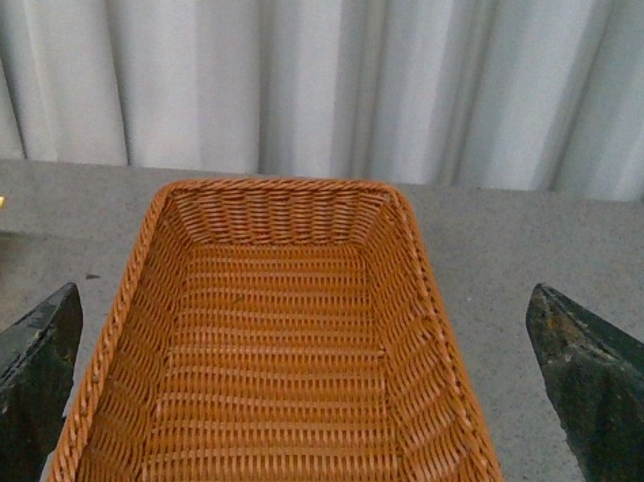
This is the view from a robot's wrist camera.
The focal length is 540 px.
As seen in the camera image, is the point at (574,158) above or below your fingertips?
The point at (574,158) appears above the fingertips in the camera image.
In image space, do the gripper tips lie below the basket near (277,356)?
No.
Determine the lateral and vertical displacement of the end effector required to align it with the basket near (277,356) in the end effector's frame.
It's 1.4 centimetres to the right and 26.7 centimetres down.
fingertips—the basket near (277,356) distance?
It's 34.7 centimetres.
